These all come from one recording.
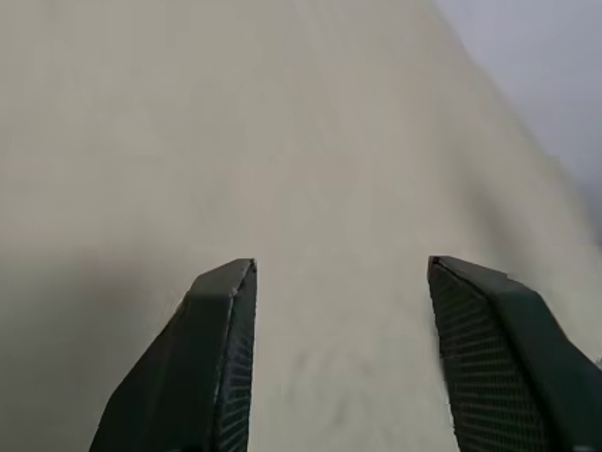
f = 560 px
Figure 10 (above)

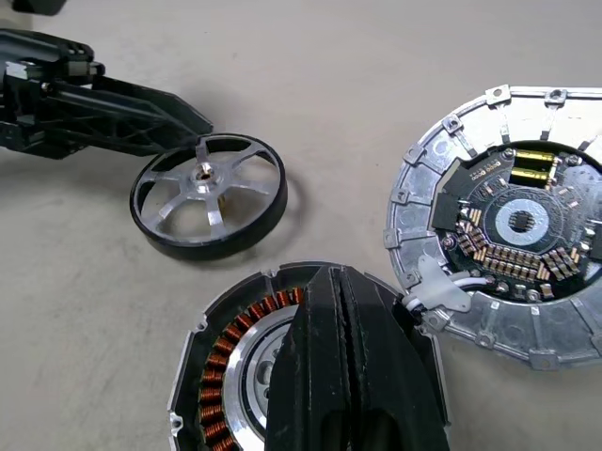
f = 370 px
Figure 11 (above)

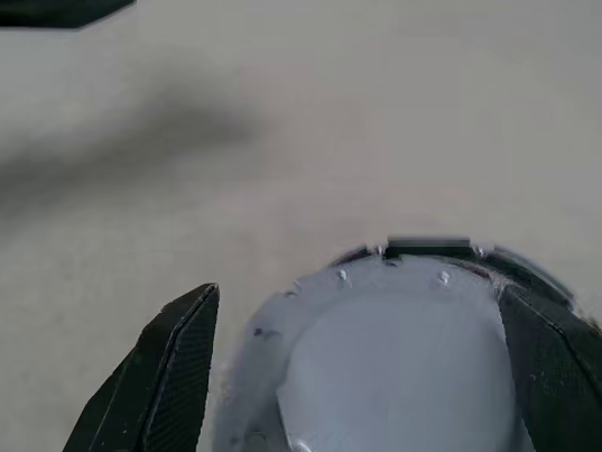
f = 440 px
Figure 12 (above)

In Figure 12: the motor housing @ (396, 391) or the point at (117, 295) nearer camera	motor housing @ (396, 391)
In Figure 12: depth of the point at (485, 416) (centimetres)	8.5
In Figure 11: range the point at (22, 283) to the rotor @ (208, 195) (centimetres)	9.6
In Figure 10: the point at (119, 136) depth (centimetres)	17.9
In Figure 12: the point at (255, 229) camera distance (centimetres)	16.1
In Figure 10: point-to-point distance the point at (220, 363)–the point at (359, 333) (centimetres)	16.9
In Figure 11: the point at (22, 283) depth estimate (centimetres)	17.2
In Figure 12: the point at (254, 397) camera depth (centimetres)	9.6
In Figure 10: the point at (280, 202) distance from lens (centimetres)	23.4
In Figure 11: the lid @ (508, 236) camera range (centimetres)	10.9
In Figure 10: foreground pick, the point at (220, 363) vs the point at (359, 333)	point at (220, 363)
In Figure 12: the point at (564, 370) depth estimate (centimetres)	7.2
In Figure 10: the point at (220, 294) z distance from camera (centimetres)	8.3
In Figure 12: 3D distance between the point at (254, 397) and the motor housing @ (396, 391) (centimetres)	3.0
